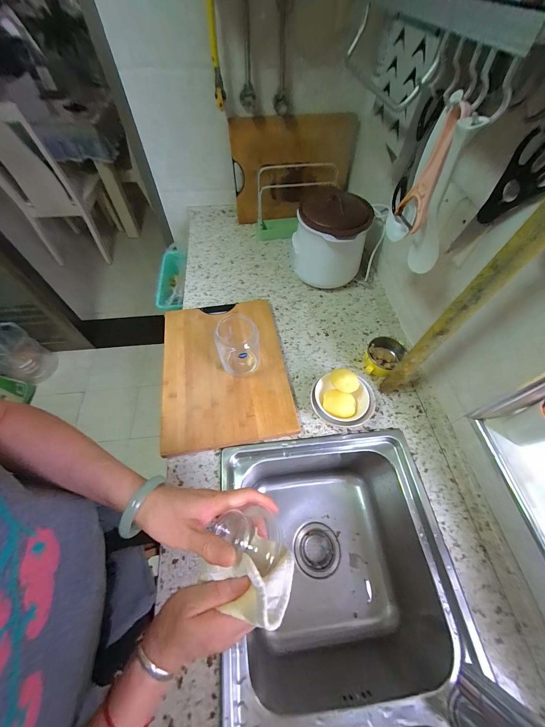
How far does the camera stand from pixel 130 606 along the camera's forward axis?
340 millimetres

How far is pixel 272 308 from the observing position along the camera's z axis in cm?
78.0

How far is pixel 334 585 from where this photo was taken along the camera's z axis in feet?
1.968

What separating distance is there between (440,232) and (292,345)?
1.306ft

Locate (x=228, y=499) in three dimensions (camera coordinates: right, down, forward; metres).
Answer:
(-0.050, 0.158, 0.301)

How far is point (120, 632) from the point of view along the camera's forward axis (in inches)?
12.62

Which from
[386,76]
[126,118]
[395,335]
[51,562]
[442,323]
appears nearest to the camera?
[51,562]

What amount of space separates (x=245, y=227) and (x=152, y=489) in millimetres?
942

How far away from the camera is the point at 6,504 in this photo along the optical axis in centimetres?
20.1

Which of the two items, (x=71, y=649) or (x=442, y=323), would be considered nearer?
(x=71, y=649)

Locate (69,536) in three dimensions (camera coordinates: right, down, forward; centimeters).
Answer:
(-19.5, 16.6, 25.0)

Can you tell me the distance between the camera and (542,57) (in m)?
0.310

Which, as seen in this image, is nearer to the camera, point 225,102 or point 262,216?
point 225,102

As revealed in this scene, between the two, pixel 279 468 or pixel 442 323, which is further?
pixel 279 468

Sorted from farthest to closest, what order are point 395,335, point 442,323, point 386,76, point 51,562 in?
point 395,335 > point 386,76 > point 442,323 > point 51,562

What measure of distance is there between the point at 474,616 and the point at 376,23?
3.632 feet

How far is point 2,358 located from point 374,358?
170.2 cm

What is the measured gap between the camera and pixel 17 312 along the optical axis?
131.7 cm

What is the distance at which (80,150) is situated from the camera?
5.273 feet

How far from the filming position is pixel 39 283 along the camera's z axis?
125.7cm

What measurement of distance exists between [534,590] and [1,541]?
2.240ft

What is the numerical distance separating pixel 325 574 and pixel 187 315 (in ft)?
2.396

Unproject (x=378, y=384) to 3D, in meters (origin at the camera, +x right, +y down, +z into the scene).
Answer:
(0.263, 0.052, 0.645)
